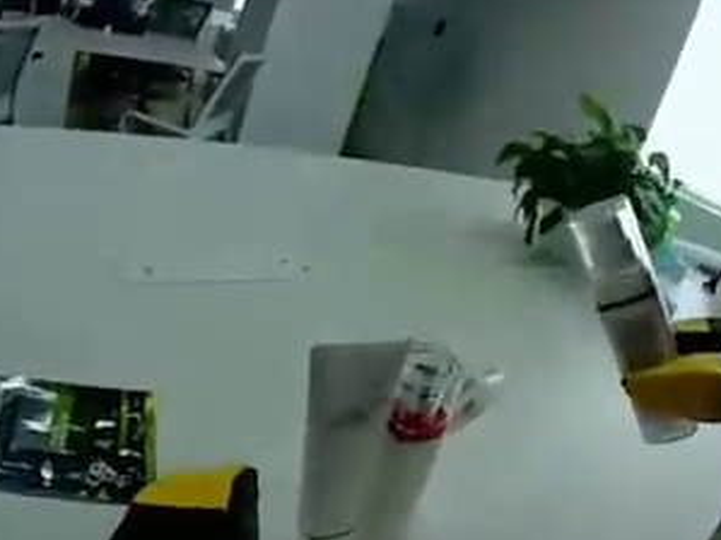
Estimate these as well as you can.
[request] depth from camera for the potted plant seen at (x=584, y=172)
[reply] About 95.9 cm
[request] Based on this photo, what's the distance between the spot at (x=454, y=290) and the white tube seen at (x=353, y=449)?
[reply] About 54.3 cm
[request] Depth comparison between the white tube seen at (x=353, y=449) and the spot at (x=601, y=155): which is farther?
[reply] The spot at (x=601, y=155)
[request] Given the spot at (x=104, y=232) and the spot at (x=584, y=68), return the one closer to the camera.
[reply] The spot at (x=104, y=232)
